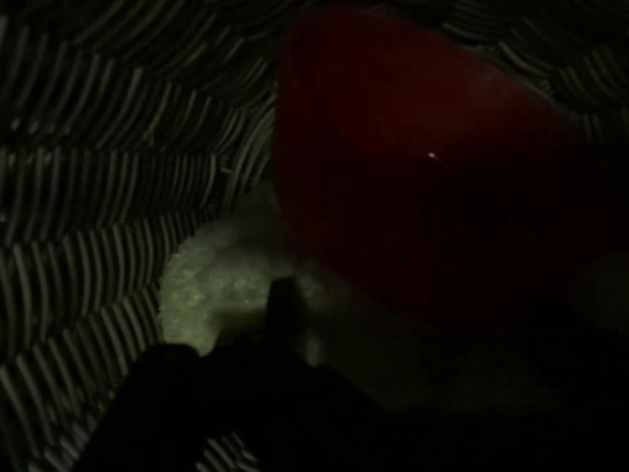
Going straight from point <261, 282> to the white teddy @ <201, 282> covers two centimetres.
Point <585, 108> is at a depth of nineteen centimetres.
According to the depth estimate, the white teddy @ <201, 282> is seventeen centimetres from the camera.
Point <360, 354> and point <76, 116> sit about eleven centimetres from each other.
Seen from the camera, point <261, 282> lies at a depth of sixteen centimetres.
